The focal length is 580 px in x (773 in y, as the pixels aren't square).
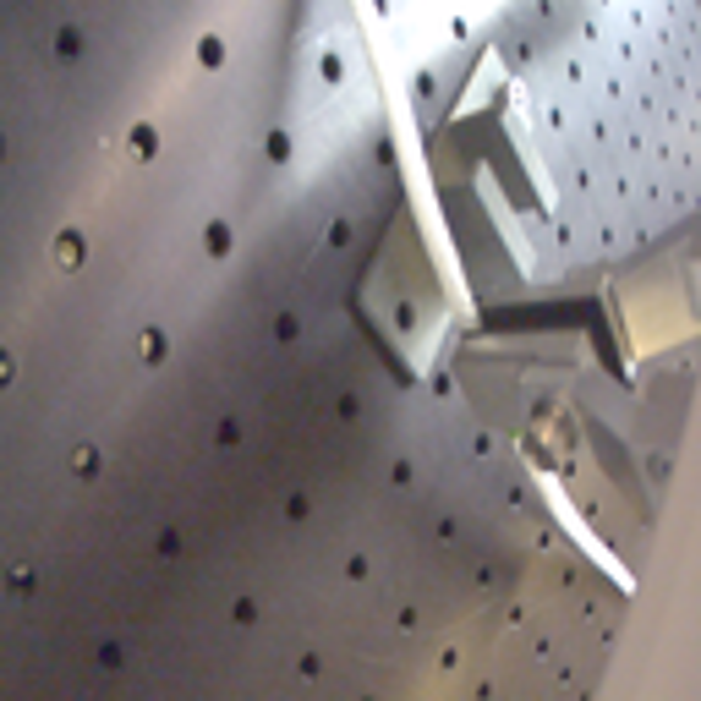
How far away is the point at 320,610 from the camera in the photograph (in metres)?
0.153

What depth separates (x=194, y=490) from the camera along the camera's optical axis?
0.131 meters

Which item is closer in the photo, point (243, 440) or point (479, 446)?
point (243, 440)

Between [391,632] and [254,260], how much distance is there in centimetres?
9.3

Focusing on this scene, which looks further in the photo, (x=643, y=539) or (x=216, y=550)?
(x=643, y=539)

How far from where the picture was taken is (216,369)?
13.3cm

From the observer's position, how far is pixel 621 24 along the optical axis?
0.235 m

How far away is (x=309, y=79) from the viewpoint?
0.144 m

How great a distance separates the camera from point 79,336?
0.374 ft

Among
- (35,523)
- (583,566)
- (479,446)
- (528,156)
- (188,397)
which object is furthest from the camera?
(583,566)

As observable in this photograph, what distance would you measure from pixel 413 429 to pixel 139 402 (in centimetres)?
8.1

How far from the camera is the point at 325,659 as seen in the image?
15.4cm

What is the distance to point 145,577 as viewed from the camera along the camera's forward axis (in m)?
0.124

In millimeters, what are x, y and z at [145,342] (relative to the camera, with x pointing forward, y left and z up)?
(132, 51, 2)

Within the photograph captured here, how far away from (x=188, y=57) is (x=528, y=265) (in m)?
0.100

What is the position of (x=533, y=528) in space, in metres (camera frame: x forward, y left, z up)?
(0.206, -0.067, -0.049)

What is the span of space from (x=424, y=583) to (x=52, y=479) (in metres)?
0.113

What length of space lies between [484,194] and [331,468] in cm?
6.8

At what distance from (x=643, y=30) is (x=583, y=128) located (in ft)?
0.267

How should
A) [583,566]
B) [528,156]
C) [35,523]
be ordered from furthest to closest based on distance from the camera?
[583,566] → [528,156] → [35,523]

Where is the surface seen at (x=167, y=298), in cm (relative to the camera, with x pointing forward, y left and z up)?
(12.5, 4.3, 1.0)

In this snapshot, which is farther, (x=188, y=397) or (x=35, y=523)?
(x=188, y=397)

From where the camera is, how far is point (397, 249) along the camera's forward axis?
0.158 meters
